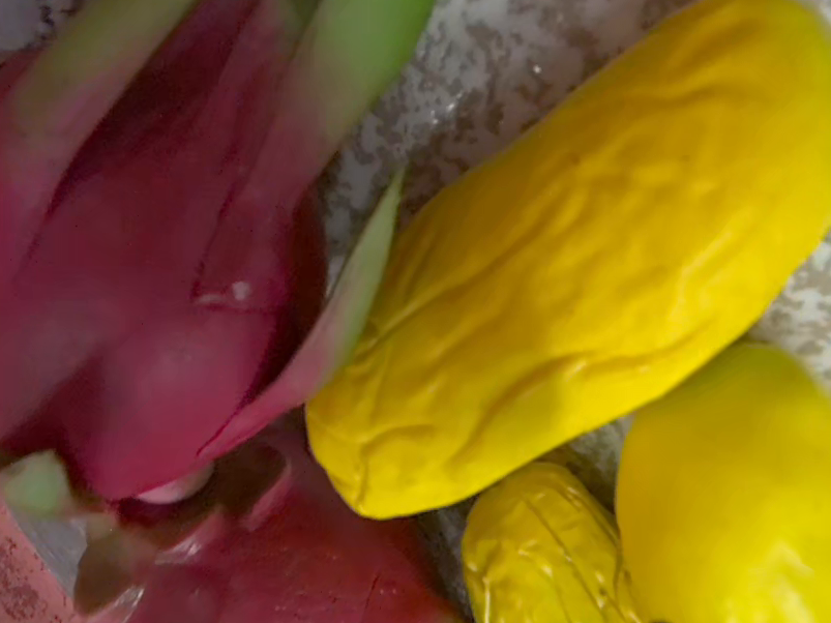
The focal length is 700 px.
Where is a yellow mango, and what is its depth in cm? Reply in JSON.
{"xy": [599, 258], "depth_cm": 10.7}
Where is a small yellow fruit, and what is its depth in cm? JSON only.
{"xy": [785, 556], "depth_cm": 11.5}
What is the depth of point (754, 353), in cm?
12.8
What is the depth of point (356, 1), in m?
0.10
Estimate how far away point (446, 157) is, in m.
0.15
